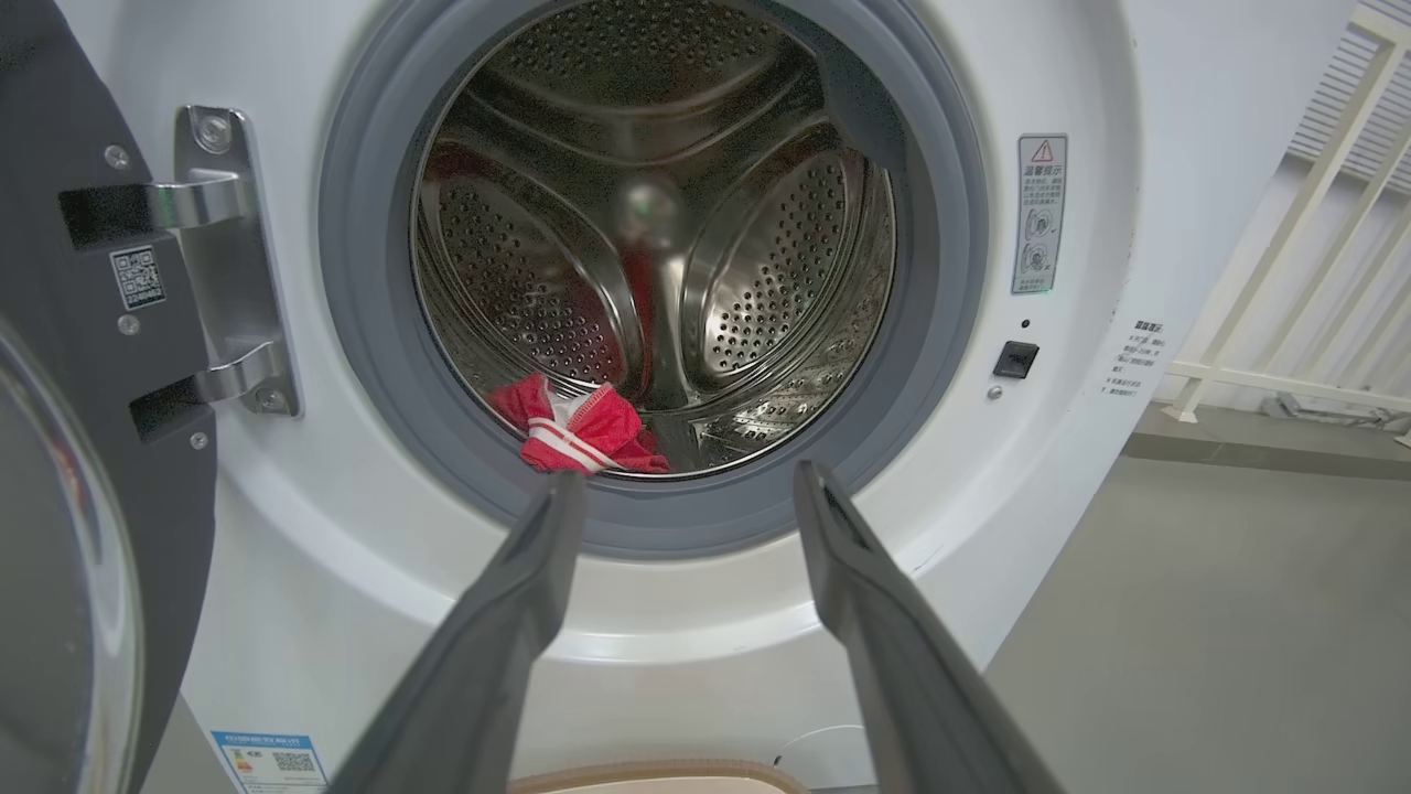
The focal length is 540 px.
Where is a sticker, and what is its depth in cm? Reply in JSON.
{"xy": [1041, 147], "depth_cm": 25.4}
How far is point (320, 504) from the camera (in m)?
0.286
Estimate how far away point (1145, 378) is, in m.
0.306
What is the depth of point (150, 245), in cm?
17.9
